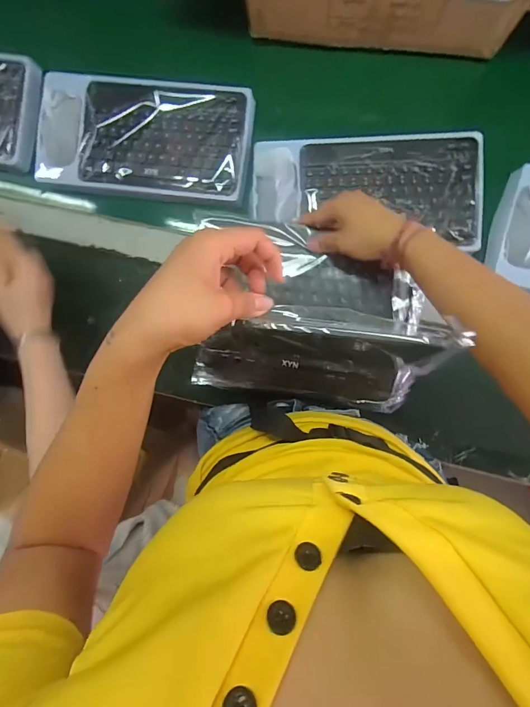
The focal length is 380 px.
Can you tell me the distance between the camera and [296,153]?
0.56 meters

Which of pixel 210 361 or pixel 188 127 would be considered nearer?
pixel 210 361

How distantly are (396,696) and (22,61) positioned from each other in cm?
86.6

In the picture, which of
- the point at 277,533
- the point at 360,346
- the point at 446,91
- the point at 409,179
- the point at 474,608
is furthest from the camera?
the point at 446,91

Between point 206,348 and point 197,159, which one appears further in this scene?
point 197,159

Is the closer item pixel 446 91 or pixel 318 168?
pixel 318 168

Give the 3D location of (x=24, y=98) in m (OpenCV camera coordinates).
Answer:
(-0.385, -0.408, 0.612)

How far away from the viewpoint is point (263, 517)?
18.3cm

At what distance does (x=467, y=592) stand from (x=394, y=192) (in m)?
0.53

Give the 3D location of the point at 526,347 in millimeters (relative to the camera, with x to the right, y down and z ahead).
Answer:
(197, -5, 288)

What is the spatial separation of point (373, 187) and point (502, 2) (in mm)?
250

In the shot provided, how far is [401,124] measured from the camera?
0.91 metres

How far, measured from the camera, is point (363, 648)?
147 mm

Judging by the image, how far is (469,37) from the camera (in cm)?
53.1

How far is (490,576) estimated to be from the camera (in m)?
0.15

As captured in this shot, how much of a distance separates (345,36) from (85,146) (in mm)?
415

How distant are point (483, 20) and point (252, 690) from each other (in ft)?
2.38

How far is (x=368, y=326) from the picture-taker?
0.47m

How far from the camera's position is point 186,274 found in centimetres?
24.7

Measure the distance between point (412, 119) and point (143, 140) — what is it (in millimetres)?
662

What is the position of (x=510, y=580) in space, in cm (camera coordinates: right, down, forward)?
(9.6, 8.9, 15.0)

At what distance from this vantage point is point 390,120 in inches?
35.36

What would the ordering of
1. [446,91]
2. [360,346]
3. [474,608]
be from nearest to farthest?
[474,608] < [360,346] < [446,91]
